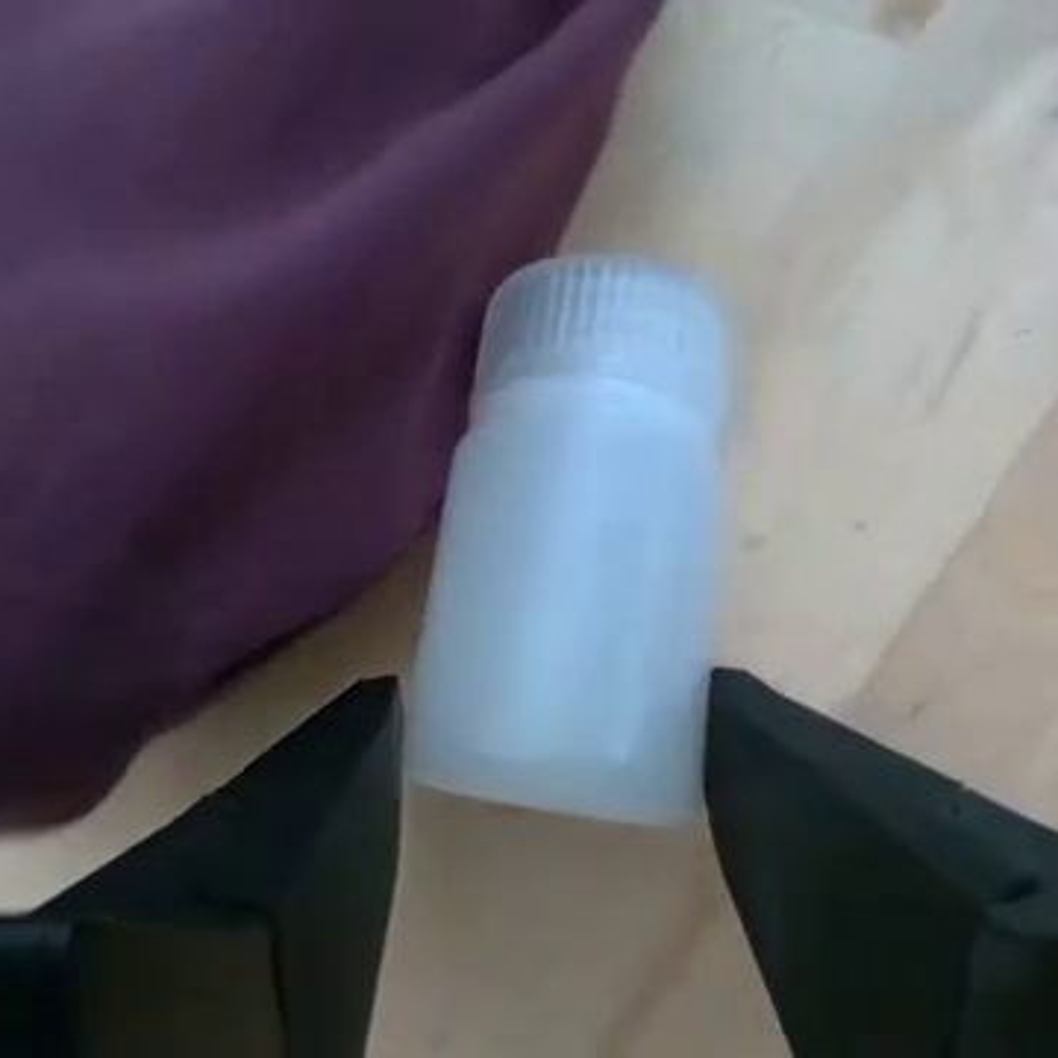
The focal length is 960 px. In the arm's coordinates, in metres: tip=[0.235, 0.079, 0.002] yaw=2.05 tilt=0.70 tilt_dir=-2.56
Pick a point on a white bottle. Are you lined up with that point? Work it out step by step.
White bottle: at (565, 545)
Where the gripper would land if lowered vertically: (551, 703)
Error right in the image ≈ 0.002 m
Error up in the image ≈ 0.015 m
Image right, in the arm's axes = (cos(yaw), sin(yaw)) = (cos(2.05), sin(2.05)) = (-0.461, 0.887)
Image up, in the arm's axes = (-sin(yaw), cos(yaw)) = (-0.887, -0.461)
Move = error right × image right + error up × image up = 0.002 × (-0.461, 0.887) + 0.015 × (-0.887, -0.461) = (-0.014, -0.005) m
Target = tip + move = (0.235, 0.079) + (-0.014, -0.005) = (0.221, 0.074) m
Length of the move = √((-0.014)² + (-0.005)²) = 0.015 m
Lined up (within 0.02 m)? 0.015 < 0.02, so yes
